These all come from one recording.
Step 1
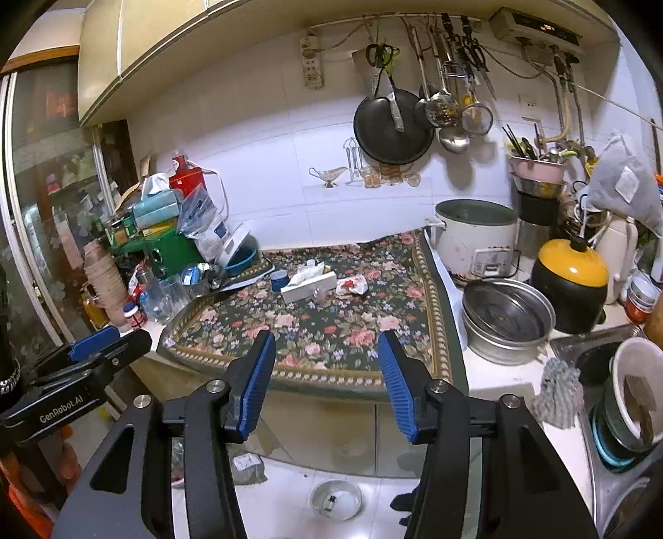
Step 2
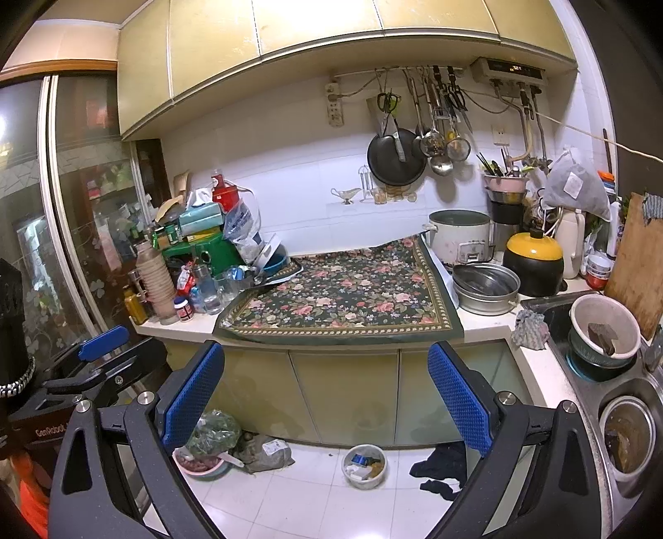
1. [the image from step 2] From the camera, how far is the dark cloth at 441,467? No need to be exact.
76 centimeters
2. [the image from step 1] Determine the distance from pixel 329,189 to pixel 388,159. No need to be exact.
22 centimeters
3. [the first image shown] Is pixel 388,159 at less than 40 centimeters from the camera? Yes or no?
No
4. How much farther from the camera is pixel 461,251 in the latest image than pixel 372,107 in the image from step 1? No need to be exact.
19 centimeters
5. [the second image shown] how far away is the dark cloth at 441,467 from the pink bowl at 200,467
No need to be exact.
107 centimeters
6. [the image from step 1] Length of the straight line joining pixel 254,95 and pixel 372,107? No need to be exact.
40 centimeters
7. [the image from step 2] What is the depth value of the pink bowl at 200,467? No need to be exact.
82 centimeters
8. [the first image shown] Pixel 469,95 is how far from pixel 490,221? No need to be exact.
35 centimeters
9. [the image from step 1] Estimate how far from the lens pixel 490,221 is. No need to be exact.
49 centimeters
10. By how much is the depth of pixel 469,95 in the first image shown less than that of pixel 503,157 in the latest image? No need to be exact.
25 centimeters
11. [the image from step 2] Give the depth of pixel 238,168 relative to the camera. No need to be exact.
103 centimeters
